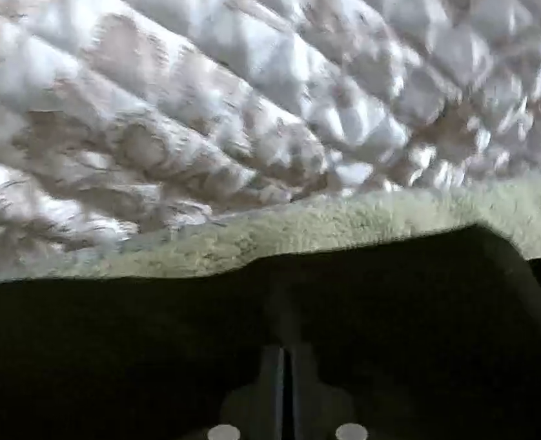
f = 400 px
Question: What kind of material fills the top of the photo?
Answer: Shiny quilted fabric

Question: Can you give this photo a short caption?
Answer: A gripper reaches over dark material beside a pale green strip and shiny quilted fabric.

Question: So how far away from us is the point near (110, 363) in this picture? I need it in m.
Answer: 0.121

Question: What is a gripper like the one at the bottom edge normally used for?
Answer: Grasping and picking up objects

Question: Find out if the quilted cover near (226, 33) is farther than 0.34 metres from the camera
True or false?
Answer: false

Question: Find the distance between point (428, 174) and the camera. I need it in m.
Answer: 0.230

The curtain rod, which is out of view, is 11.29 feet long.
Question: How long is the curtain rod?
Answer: The curtain rod is 11.29 feet long.

